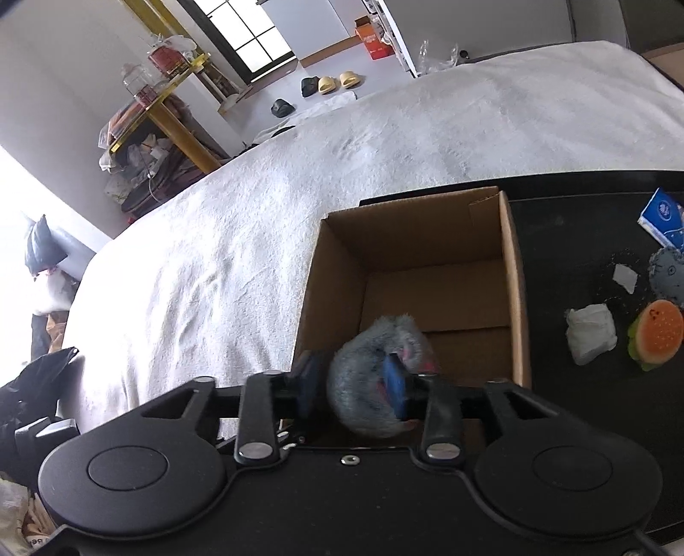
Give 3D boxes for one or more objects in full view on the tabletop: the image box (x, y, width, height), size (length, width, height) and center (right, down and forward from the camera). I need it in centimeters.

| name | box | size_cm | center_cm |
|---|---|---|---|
| crumpled white tissue | [566, 304, 51, 62] | [4.1, 3.8, 2.4] | [18.7, 4.3, 18.5] |

